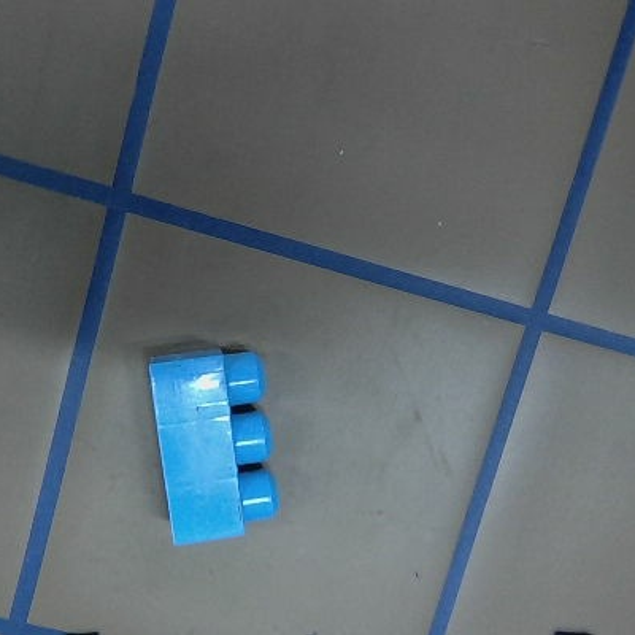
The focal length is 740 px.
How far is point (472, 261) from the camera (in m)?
0.405
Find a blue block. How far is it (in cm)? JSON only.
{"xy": [208, 437], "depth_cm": 37.2}
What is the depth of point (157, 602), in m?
0.415
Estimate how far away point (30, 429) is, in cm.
39.2
